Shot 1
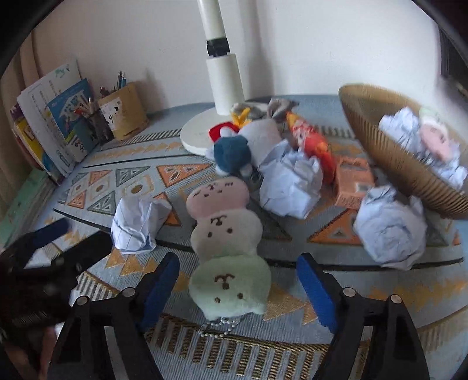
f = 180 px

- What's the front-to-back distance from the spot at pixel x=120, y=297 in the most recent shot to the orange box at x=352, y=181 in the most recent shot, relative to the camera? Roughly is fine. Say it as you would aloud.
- Seven centimetres
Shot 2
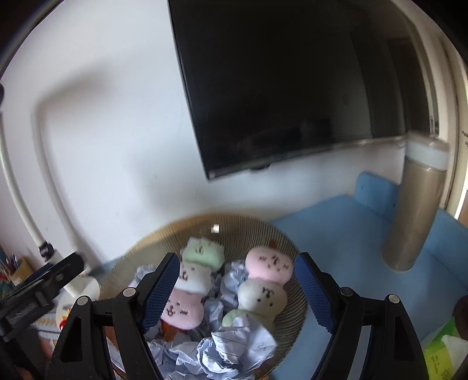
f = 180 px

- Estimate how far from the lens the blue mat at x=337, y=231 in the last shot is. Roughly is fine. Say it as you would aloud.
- Thirty centimetres
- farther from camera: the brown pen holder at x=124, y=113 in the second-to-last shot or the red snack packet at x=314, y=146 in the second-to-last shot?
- The brown pen holder
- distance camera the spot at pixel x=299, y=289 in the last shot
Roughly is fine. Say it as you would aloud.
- Sixteen centimetres
